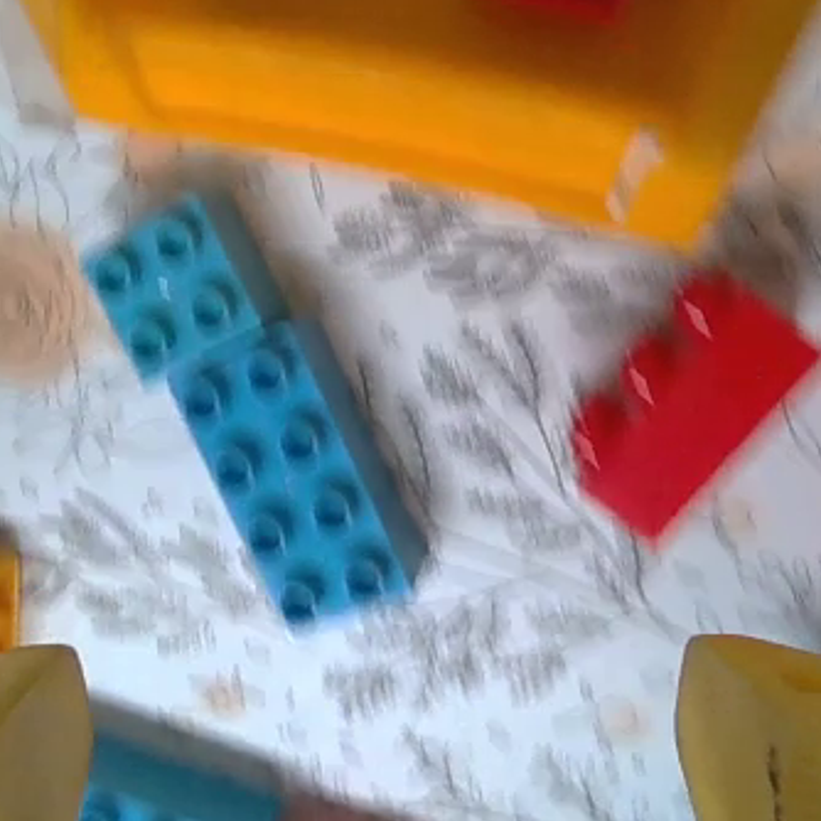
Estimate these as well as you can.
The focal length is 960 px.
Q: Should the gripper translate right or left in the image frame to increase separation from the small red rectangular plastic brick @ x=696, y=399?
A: Left.
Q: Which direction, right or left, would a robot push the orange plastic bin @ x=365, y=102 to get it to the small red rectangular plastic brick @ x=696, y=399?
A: Right.
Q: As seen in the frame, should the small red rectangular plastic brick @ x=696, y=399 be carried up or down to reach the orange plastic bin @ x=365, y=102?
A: Up.
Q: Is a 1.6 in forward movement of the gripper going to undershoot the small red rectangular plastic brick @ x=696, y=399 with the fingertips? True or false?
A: True.
